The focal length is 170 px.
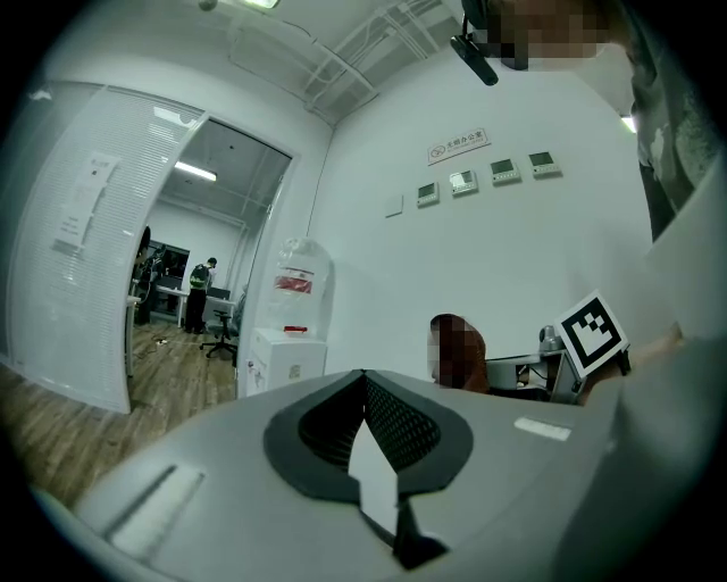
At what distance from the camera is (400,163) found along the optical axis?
2.270 ft

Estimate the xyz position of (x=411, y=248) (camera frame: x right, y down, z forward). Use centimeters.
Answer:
(16.1, -14.0, 57.5)

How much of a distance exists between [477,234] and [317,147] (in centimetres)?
179.9

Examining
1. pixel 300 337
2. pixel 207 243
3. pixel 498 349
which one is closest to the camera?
pixel 498 349

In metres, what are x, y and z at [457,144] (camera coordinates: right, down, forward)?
(0.350, -0.549, 0.494)

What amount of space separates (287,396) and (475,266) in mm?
495

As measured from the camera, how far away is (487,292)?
386 millimetres

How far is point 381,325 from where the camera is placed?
608mm

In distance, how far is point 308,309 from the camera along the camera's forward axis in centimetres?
73.8

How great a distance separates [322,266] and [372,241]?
26.3 cm

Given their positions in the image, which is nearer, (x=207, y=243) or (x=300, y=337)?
(x=300, y=337)

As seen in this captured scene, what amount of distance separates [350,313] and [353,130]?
5.044 feet

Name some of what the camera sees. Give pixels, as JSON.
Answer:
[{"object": "glass partition", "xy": [80, 250]}]

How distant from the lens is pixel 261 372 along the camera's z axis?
0.591 meters

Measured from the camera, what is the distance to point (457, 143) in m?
0.495

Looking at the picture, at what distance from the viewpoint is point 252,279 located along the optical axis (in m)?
1.089

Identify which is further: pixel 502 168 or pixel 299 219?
pixel 299 219

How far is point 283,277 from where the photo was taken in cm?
70.9
